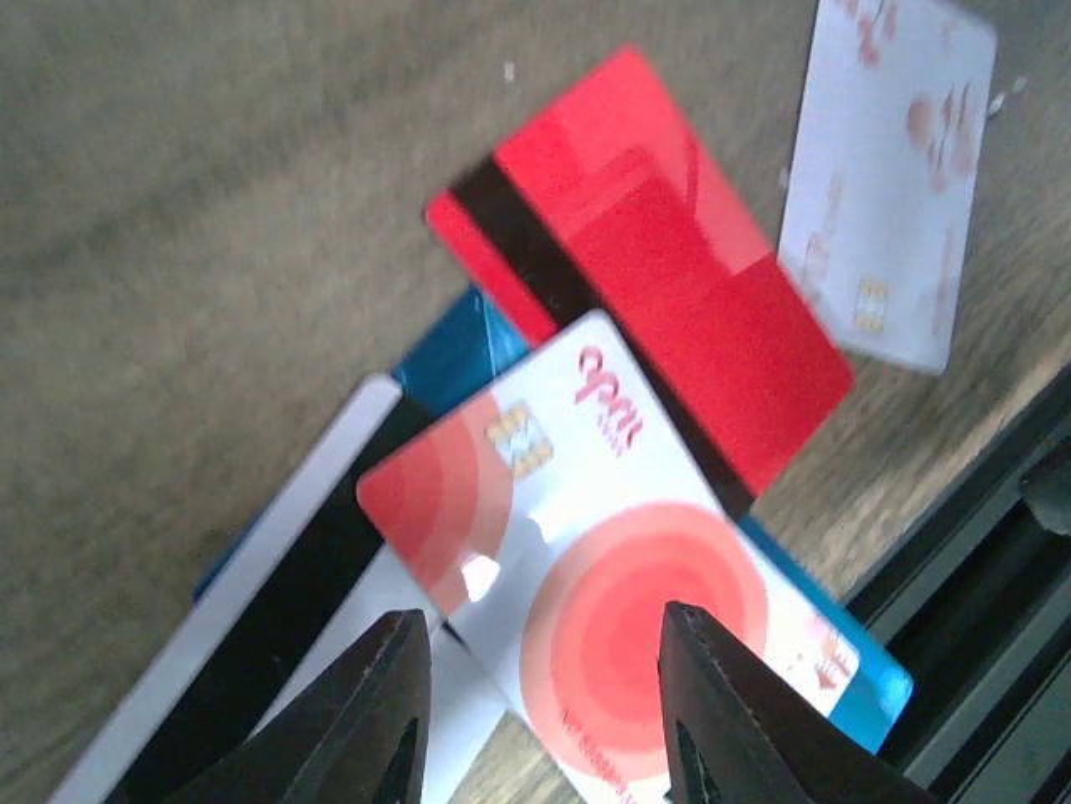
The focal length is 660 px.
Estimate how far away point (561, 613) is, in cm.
12.0
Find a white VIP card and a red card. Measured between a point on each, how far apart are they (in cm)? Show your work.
White VIP card: pixel (553, 511), depth ≈ 11.9 cm
Red card: pixel (604, 208), depth ≈ 12.2 cm
Gap in the image plane ≈ 5.7 cm
Depth gap = 12.2 − 11.9 = 0.3 cm
Distance = √(gap in the image plane² + depth gap²) = √(5.7² + 0.3²) = 5.7 cm
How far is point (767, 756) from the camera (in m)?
0.057
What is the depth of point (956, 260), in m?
0.157
